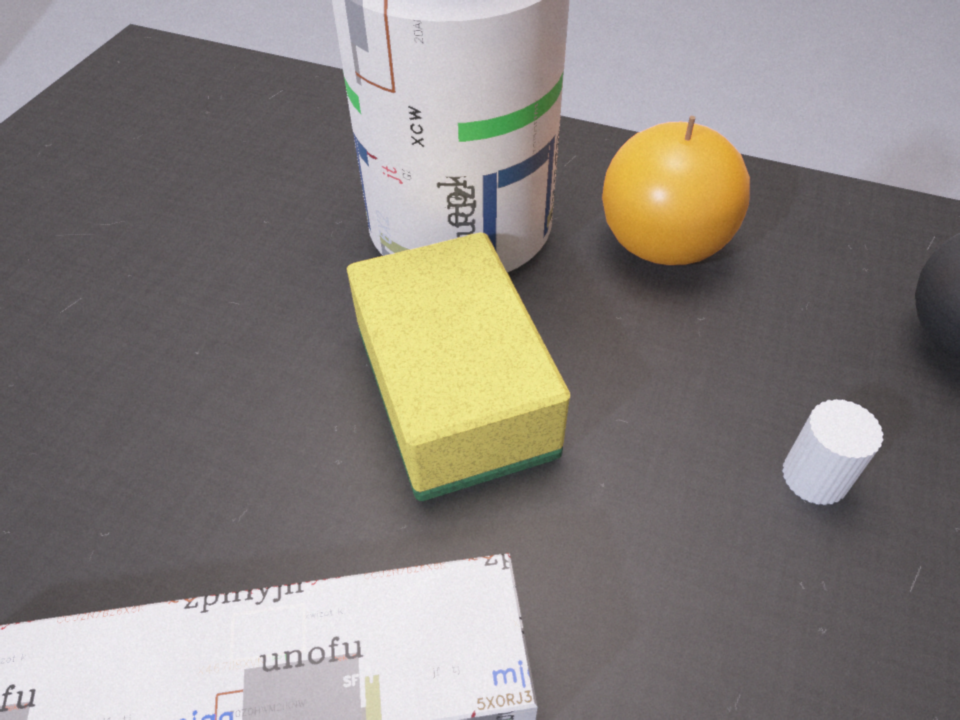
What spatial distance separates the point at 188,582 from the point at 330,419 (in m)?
0.08

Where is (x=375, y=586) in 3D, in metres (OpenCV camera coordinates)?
(-0.030, 0.064, 0.222)

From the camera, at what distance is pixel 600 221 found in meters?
0.37

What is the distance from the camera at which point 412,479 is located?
27.0cm

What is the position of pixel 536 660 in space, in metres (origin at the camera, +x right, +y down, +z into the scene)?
(0.018, 0.094, 0.245)

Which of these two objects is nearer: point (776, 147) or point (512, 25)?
point (512, 25)

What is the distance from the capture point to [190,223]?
0.38 meters

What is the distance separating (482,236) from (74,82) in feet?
0.98

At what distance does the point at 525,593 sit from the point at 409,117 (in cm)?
17.1

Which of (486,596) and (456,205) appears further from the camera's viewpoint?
(456,205)

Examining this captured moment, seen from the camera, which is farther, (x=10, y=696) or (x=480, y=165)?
(x=480, y=165)

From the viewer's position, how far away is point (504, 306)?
0.938ft

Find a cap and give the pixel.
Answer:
[832,451]

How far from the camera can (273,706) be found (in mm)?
202

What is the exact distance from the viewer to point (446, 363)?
10.61 inches

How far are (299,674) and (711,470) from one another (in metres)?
0.16

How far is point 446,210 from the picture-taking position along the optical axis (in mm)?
310

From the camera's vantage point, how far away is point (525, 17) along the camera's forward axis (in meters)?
0.26
